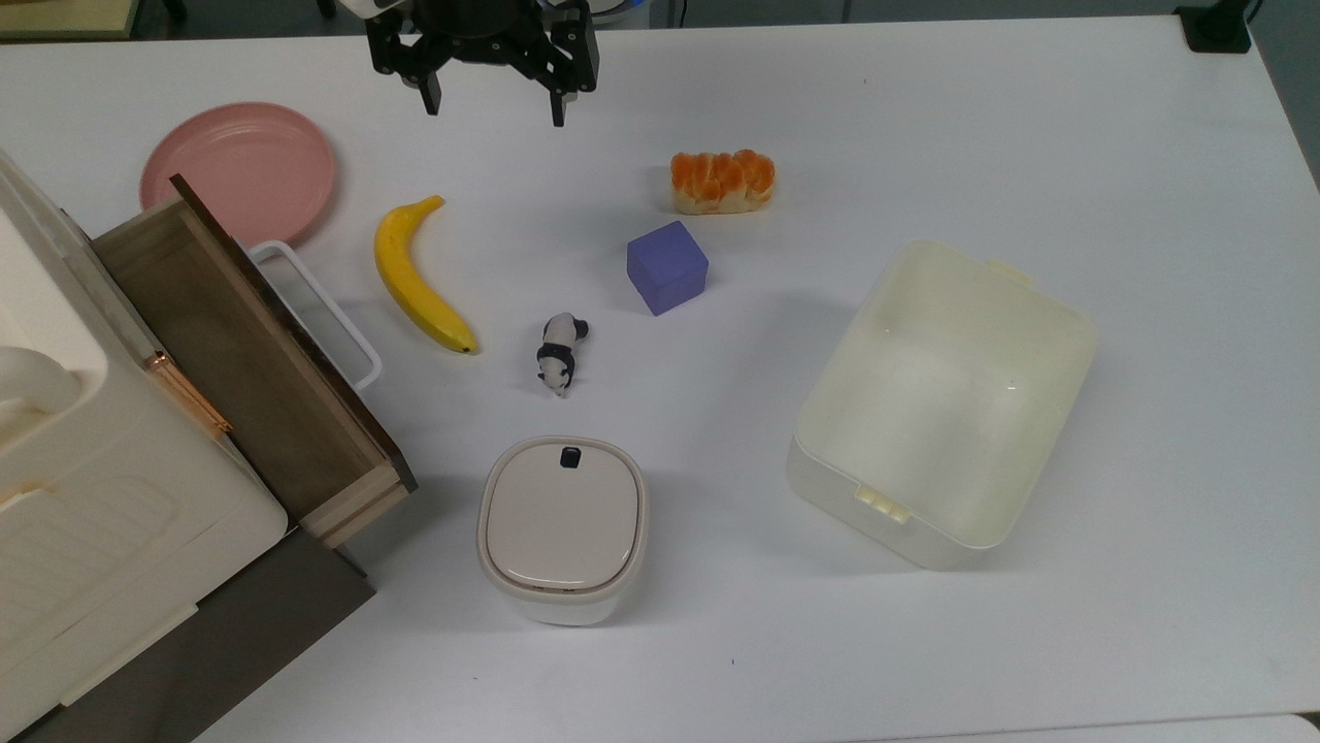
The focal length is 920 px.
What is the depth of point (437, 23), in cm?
55.4
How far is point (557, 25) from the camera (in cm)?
58.9
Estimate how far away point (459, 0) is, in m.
0.532
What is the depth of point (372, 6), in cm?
48.9
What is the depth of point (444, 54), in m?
0.606
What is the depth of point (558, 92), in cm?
63.8
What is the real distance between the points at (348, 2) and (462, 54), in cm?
14.0
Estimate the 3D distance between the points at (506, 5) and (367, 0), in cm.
9.4
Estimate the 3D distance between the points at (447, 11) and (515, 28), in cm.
5.6
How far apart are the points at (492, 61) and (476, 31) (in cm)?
6.1
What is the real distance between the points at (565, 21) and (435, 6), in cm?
8.6
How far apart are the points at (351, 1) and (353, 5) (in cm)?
0.3
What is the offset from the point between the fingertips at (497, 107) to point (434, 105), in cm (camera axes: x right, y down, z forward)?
-4.4, 0.2, -1.1
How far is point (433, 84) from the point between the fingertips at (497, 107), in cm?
4.8
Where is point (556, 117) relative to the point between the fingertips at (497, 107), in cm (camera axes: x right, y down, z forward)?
4.5, 1.1, -1.5
